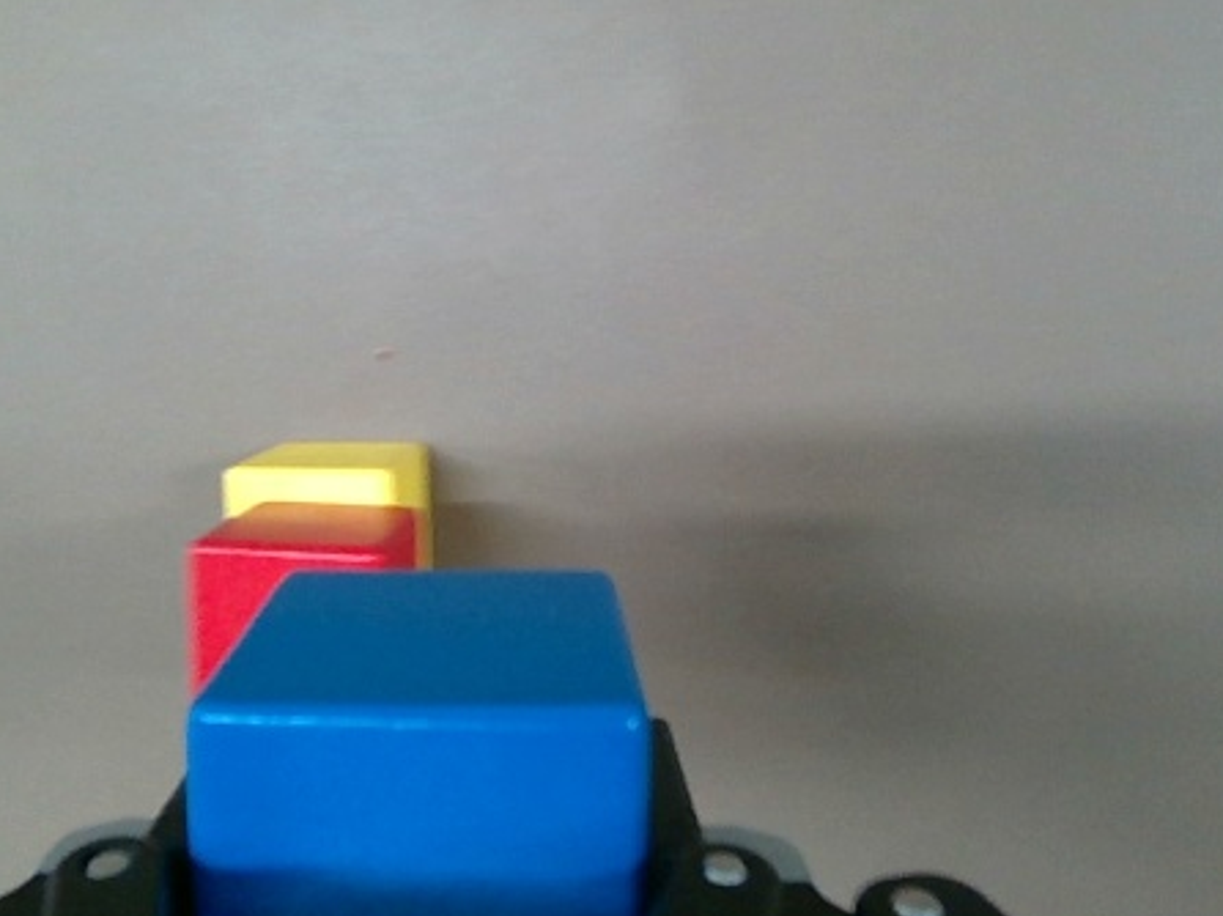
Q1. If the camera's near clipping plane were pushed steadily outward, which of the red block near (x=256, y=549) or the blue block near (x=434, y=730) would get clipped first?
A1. the blue block

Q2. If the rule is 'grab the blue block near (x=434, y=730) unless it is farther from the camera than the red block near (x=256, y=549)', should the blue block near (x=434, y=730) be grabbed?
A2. yes

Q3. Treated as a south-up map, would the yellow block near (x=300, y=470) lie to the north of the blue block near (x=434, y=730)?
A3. no

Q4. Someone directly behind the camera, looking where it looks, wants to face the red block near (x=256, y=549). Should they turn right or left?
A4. left

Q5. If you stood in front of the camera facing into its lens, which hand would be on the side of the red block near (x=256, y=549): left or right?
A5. right

